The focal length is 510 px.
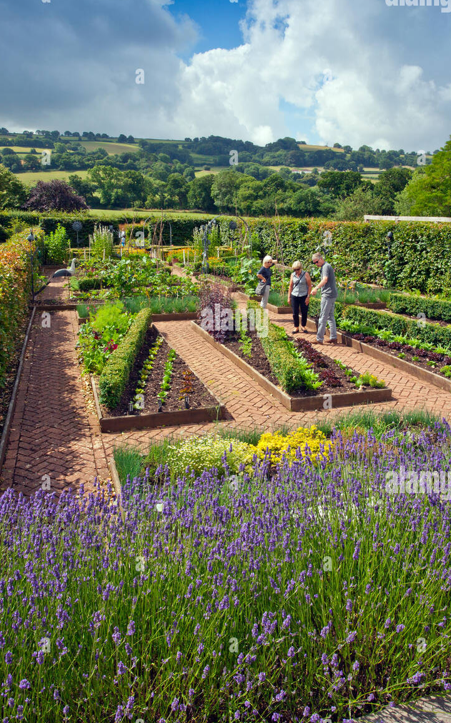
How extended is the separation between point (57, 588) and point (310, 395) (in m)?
5.64

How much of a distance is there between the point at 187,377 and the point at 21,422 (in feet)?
8.31

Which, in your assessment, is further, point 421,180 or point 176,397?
point 421,180

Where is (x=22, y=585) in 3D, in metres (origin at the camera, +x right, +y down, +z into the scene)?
(-1.03, 1.13, 2.62)

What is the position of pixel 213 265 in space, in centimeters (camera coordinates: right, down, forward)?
(-44, -362, 1896)

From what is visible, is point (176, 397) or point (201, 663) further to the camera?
point (176, 397)

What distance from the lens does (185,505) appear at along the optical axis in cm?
341

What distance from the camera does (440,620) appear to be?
105 inches

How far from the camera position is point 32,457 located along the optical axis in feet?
19.1

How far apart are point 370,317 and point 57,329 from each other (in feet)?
24.5

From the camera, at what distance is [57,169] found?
68.5 meters

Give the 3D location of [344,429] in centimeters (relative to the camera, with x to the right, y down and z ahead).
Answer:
(135, 77, 575)

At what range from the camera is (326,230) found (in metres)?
19.0

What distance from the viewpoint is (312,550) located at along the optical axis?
2894mm

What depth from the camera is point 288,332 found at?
11.5m

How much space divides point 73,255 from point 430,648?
25.6 metres

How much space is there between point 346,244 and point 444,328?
8490 mm

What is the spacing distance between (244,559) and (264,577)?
0.49ft

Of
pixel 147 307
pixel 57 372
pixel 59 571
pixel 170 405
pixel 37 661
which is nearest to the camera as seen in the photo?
pixel 37 661

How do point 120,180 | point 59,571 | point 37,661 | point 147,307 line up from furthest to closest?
point 120,180 > point 147,307 > point 59,571 > point 37,661

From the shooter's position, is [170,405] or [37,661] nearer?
[37,661]

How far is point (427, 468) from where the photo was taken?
391 centimetres

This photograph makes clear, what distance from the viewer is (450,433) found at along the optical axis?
17.7ft
